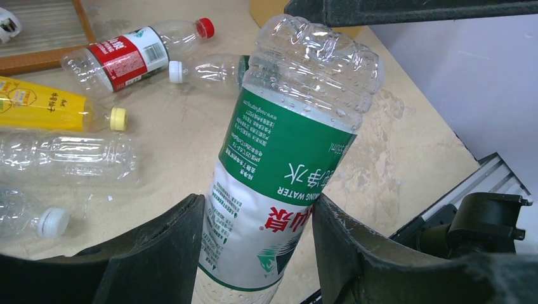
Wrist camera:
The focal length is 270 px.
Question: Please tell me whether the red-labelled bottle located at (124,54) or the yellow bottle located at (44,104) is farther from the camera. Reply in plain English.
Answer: Of the red-labelled bottle located at (124,54) and the yellow bottle located at (44,104), the one with the larger depth is the red-labelled bottle.

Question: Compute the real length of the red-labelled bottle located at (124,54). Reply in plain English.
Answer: The overall length of the red-labelled bottle located at (124,54) works out to 22.3 centimeters.

